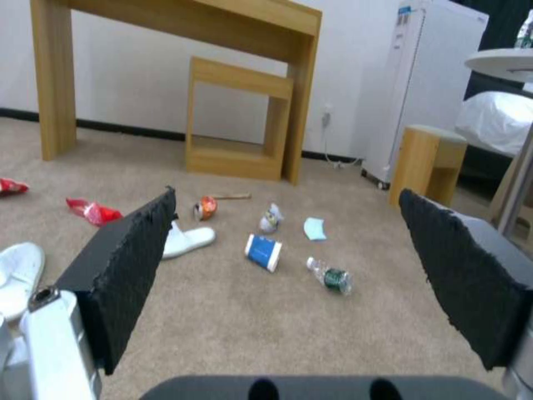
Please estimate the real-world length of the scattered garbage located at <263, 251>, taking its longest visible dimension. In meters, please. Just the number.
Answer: 0.123
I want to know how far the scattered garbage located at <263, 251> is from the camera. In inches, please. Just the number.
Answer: 36.1
